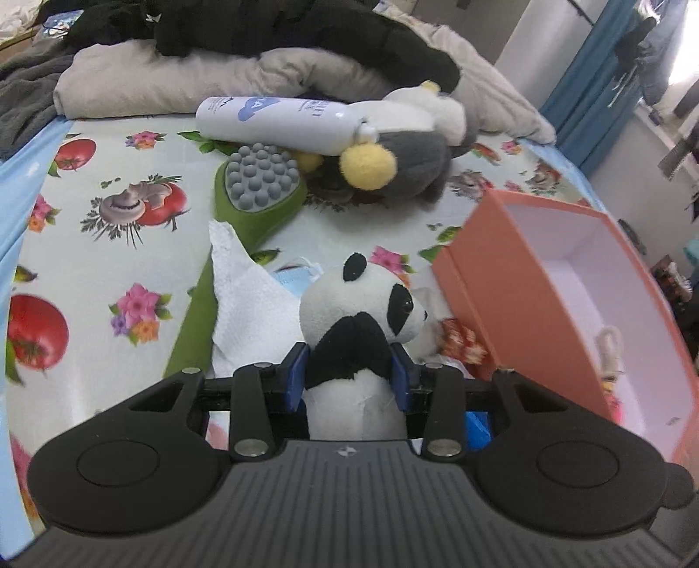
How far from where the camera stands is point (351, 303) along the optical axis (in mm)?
143

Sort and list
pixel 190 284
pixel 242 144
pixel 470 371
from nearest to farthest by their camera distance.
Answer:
pixel 190 284
pixel 470 371
pixel 242 144

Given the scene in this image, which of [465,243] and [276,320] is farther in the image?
[465,243]

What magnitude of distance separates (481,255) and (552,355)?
119 millimetres

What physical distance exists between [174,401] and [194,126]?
436 mm

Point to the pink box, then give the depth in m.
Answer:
(503,289), 0.274 m

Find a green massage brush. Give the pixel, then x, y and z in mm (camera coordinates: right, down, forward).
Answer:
[258,197], at (-85, -73, 294)

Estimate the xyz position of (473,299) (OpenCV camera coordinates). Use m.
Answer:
(0.125, 0.025, 0.310)

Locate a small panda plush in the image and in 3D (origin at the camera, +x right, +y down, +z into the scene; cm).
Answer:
(365, 306), at (0.7, 1.4, 14.4)

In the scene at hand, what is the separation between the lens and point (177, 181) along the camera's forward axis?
1.080 ft

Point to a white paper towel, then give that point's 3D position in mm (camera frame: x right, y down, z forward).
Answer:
(249, 306), at (-79, 25, 252)

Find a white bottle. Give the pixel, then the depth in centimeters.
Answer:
[280,118], 31.4 centimeters

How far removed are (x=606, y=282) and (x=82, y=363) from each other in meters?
0.67

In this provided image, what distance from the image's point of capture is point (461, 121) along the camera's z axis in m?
0.42

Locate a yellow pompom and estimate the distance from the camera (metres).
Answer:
(368, 167), 0.304 metres

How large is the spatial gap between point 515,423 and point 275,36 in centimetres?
59.0

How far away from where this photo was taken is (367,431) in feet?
0.42

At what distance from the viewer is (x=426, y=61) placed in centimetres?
46.2

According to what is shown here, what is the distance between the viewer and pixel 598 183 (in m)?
1.87

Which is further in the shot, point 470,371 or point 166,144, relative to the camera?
point 166,144

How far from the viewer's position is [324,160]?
359 mm

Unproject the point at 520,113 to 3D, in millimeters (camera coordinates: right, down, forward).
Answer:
(480, -448, 741)

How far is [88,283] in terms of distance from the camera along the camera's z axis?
0.747 feet
